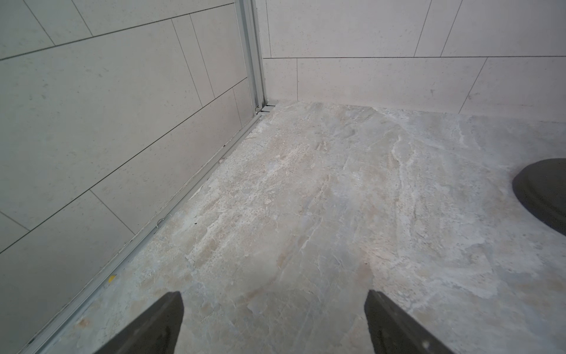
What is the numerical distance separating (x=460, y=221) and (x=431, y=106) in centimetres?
27.6

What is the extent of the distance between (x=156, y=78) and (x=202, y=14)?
5.27 inches

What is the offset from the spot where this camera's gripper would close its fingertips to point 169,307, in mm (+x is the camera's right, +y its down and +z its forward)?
(-45, -2, -14)

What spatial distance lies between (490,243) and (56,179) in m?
0.441

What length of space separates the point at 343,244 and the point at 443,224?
0.111m

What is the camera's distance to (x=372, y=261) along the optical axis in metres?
0.195

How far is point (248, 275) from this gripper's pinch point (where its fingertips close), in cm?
11.6

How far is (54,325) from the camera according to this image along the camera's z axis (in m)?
0.201

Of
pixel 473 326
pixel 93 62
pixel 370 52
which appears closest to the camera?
pixel 473 326

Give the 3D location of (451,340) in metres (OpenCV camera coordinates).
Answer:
(0.132, 0.112, 0.149)

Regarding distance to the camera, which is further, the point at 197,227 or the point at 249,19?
the point at 249,19

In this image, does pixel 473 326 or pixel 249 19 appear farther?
pixel 249 19

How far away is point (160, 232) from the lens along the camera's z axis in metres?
0.254

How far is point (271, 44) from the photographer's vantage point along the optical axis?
0.450 meters

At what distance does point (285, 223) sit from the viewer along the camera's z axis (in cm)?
23.7

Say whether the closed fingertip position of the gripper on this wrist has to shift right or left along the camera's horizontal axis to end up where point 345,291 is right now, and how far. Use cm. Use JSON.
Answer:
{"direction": "right", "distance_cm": 6.1}

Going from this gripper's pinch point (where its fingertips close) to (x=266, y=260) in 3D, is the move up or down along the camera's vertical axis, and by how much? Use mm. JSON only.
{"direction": "down", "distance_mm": 28}

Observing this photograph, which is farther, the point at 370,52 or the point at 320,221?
the point at 370,52

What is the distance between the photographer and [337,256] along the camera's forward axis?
20.3 cm

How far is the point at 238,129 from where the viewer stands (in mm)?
437

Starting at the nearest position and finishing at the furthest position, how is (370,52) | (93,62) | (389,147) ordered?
(93,62) → (389,147) → (370,52)

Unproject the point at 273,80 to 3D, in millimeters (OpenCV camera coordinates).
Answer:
(-11, -236, 498)

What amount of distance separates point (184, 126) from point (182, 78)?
0.066 m

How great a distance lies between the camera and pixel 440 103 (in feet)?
1.267

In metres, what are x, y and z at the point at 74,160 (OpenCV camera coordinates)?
(-0.217, -0.022, 0.211)

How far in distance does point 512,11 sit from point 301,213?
0.417m

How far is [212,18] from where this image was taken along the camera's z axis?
0.329 meters
